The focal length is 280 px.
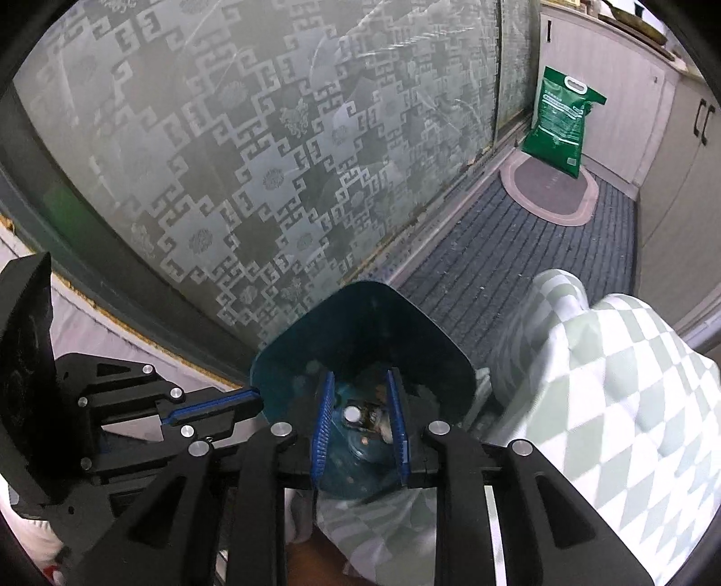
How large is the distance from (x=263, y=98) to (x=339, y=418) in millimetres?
556

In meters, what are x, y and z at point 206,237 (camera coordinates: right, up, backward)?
(-0.170, 0.074, -0.267)

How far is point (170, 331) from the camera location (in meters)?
0.270

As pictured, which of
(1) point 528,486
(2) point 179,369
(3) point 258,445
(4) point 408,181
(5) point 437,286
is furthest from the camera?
(5) point 437,286

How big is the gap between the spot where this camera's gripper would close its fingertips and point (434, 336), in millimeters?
219

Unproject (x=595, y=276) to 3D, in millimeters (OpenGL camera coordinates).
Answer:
(693, 81, -590)

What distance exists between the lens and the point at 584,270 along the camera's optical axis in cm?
60.6

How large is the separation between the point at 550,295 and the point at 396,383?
0.151m

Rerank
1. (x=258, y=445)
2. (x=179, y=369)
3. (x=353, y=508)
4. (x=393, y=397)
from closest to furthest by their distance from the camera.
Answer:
(x=258, y=445), (x=393, y=397), (x=353, y=508), (x=179, y=369)

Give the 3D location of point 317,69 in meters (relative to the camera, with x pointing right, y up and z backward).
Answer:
(-0.048, 0.270, -0.230)

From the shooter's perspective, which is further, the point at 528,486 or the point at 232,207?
the point at 232,207

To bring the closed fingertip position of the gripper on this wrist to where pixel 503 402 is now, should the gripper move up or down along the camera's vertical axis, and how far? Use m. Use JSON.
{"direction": "down", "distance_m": 0.071}

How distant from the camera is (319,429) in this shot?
81mm

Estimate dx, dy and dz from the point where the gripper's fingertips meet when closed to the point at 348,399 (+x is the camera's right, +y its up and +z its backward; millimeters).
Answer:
(-25, -163, -427)

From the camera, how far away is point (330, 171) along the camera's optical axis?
0.350m

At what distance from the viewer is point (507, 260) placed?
665mm

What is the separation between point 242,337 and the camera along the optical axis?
1.320ft

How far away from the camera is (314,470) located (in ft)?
0.221

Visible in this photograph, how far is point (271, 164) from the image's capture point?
0.277m

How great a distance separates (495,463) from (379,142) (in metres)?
0.436

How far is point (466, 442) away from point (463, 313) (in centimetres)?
58.9

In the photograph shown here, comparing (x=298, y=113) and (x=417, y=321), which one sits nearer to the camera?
(x=298, y=113)

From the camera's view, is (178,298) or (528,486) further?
(178,298)

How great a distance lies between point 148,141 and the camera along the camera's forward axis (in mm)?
157

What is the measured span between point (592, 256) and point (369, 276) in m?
0.708

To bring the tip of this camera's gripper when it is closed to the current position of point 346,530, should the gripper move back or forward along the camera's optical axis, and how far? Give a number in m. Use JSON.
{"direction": "forward", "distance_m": 0.023}

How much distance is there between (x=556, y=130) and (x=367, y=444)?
1240 millimetres
